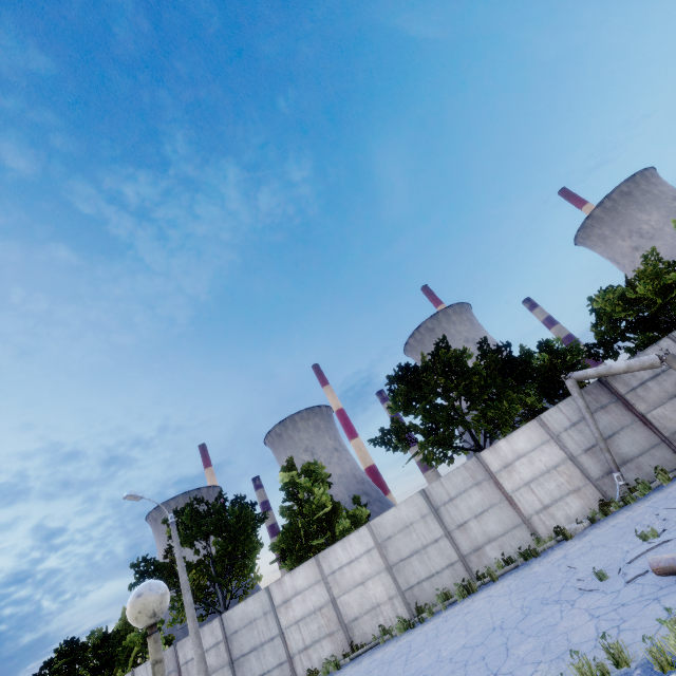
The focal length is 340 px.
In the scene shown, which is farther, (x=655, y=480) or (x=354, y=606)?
(x=354, y=606)

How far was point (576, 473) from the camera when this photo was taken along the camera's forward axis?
13.0 m

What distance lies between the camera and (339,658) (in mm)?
13859

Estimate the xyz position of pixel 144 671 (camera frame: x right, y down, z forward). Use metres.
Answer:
(-9.65, 16.59, 16.83)

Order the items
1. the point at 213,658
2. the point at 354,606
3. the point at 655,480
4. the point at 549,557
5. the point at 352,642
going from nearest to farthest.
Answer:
the point at 549,557 → the point at 655,480 → the point at 352,642 → the point at 354,606 → the point at 213,658

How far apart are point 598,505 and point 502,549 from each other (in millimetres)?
3839

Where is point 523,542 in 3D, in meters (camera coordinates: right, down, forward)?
(7.08, 7.80, 12.91)

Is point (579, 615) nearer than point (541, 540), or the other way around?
point (579, 615)

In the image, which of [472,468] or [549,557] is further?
[472,468]

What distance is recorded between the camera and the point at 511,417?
17.2m

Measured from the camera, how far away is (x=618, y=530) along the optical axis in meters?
9.69

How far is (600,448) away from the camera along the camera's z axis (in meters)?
12.7

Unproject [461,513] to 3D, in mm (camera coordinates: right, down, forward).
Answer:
(5128, 7329, 14086)

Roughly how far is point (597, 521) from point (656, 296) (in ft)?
34.6

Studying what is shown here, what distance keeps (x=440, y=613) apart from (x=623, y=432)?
31.4 feet

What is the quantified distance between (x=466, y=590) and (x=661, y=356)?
10.9m

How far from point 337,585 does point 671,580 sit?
12.5 m

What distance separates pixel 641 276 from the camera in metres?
16.3

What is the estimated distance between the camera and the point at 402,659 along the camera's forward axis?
994 cm

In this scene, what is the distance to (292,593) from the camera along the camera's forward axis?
50.7 feet

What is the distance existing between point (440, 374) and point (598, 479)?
24.5 ft

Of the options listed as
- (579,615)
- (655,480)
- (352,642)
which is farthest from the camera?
(352,642)

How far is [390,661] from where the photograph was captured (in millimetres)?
10391
